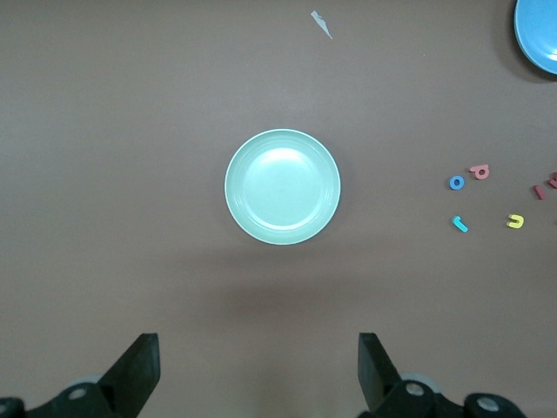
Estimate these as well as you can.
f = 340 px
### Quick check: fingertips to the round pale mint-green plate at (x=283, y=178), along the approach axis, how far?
43.9 centimetres

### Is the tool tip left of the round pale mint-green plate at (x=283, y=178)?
yes

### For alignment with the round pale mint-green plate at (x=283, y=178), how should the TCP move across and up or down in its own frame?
right: 1.3 centimetres, up: 8.4 centimetres

